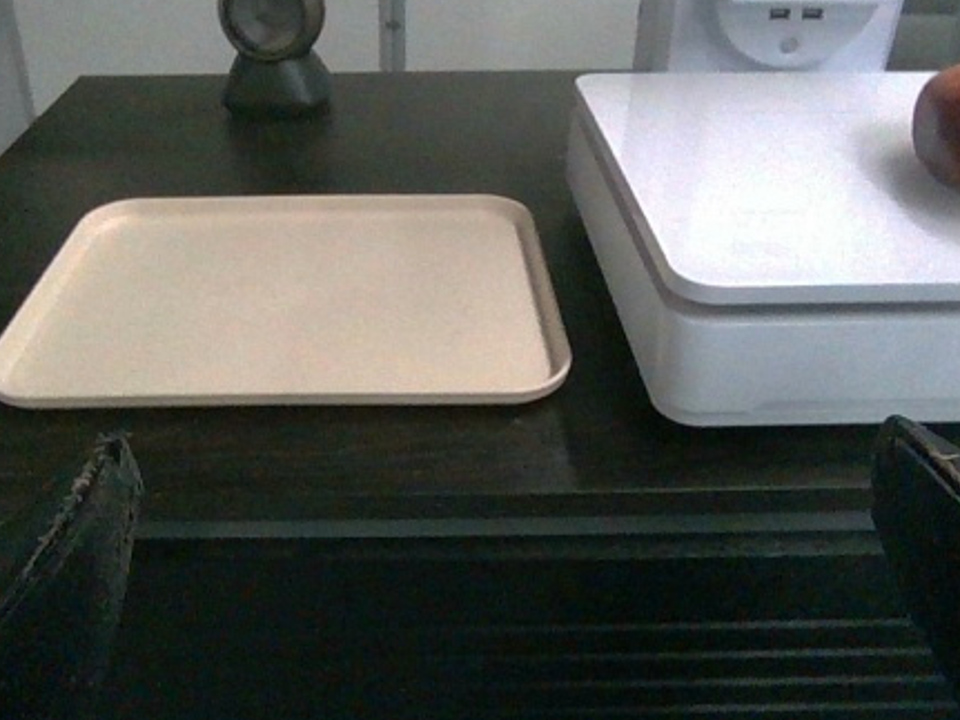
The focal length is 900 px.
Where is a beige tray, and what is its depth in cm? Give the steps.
Location: (332, 297)
Edges: (22, 304), (552, 298)
Size in the image = √((552 - 22)² + (304 - 298)²) = 530 px
True size ≈ 30.4 cm
Depth = focal length × true size / size in the image = 900 × 30.4 / 530 = 51.6 cm
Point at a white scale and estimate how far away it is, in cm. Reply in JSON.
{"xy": [787, 331], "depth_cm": 38.5}
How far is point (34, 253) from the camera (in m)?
0.595
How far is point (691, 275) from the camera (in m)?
0.385
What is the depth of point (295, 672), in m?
0.430
